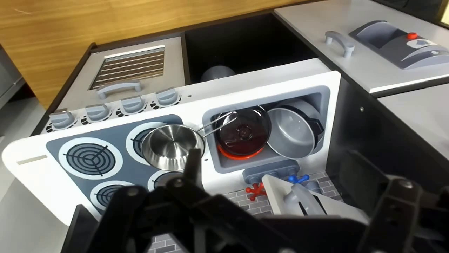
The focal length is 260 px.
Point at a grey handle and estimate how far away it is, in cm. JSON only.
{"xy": [334, 35], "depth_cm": 54.9}
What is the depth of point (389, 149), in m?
0.396
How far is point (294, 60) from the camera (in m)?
0.711
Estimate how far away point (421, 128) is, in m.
0.352
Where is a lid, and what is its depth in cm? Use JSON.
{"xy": [242, 138], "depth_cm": 54.5}
